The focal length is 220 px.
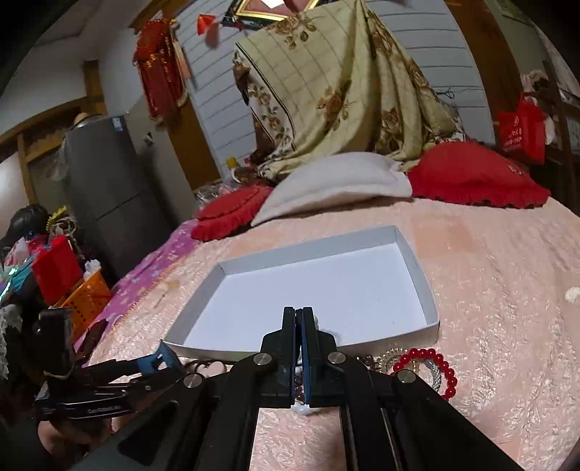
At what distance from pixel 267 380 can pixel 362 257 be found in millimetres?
296

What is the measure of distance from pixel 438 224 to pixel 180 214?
1950mm

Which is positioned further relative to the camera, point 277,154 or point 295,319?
point 277,154

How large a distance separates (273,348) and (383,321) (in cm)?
17.4

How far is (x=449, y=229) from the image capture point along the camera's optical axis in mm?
304

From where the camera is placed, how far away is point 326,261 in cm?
36.1

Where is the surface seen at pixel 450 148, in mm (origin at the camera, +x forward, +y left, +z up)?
(435, -423, 292)

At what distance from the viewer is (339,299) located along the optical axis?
0.278m

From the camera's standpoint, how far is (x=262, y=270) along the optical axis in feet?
1.341

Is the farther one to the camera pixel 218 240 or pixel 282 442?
pixel 218 240

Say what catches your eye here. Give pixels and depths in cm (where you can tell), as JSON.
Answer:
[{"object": "red bead bracelet", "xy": [431, 366]}, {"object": "grey fridge", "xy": [109, 188], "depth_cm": 107.6}, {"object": "patterned blanket", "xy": [337, 91], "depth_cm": 80.9}]

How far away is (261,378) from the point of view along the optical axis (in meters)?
0.070

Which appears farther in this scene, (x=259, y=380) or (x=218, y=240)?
(x=218, y=240)

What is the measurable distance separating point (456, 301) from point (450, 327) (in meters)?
0.038

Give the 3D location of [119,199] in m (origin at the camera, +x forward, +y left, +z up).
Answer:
(1.159, 1.185, 0.400)

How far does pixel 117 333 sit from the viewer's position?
383 millimetres

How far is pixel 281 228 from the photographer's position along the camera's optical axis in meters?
0.555

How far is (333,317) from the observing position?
0.254 meters
